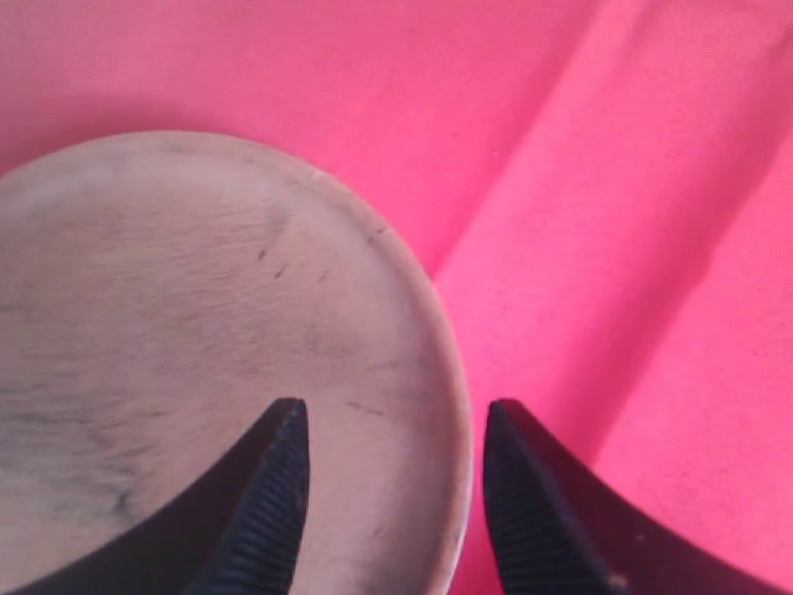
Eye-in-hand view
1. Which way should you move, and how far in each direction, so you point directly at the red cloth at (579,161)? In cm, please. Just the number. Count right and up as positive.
5.0, 4.3
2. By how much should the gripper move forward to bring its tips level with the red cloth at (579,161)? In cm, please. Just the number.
6.6
